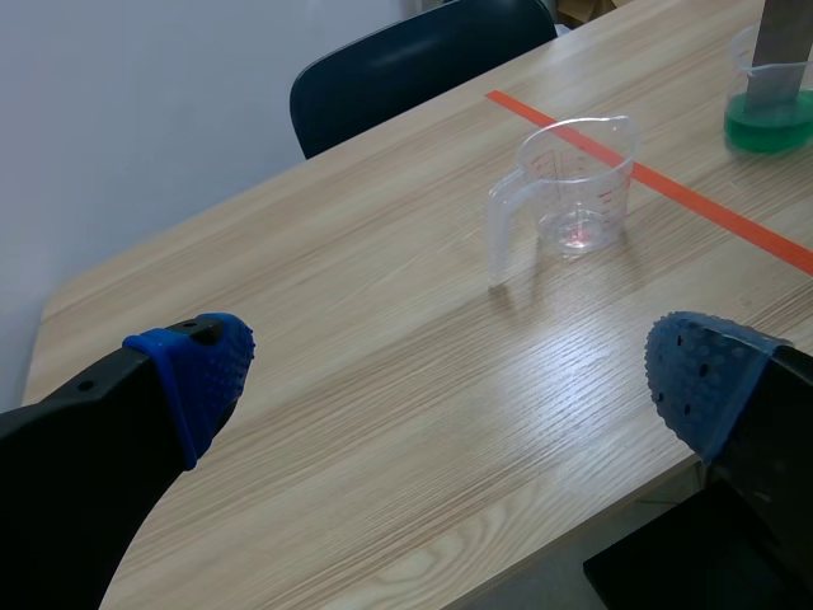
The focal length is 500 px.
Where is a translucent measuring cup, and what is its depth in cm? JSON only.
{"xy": [593, 181], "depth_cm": 36.3}
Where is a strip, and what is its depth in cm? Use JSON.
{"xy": [764, 238], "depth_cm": 38.4}
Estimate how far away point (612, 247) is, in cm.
42.4
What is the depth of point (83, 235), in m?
0.699
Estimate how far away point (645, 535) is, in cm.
48.0
